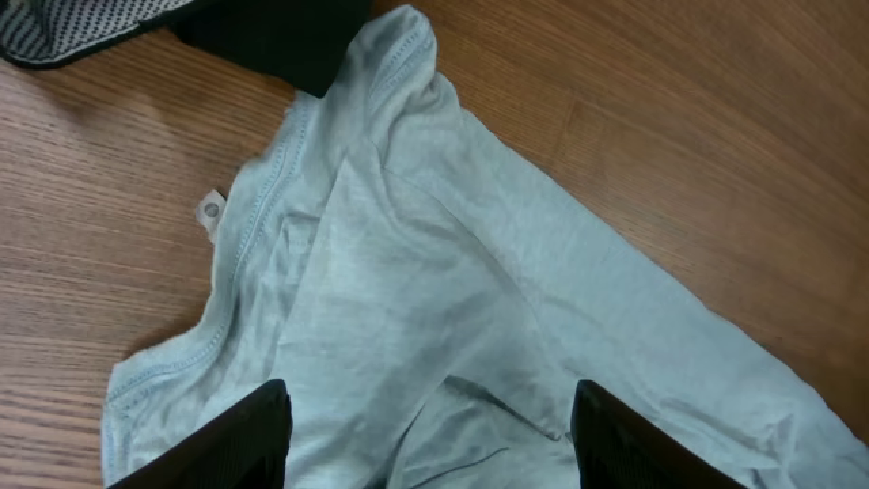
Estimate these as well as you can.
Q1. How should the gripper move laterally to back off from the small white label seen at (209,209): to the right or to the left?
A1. Right

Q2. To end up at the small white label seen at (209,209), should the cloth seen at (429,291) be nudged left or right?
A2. Left

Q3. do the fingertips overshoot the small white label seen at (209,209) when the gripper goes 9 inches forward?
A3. Yes

